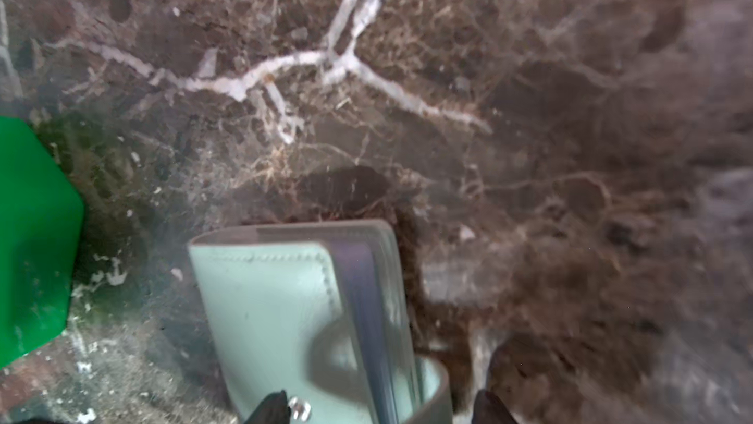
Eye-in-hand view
Along the line the hand is pointing, how far ahead of the fingertips does the card holder at pixel (275, 315) lie?
Around 1.9 centimeters.
With a tolerance of 2 centimeters, is the gripper pointed at the card holder at pixel (275, 315)? (yes/no)
No.
